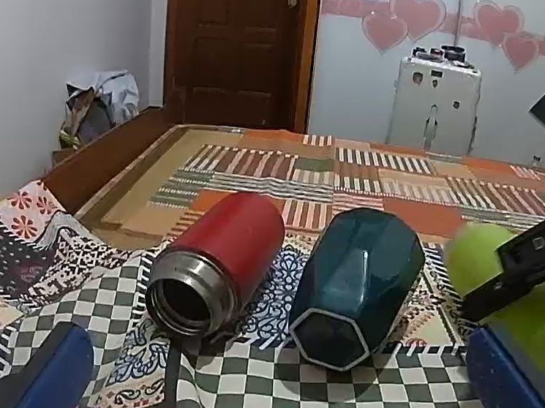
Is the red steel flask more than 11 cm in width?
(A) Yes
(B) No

B

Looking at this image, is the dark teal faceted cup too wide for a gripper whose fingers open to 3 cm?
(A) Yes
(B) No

A

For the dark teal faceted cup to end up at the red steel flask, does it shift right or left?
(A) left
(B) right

A

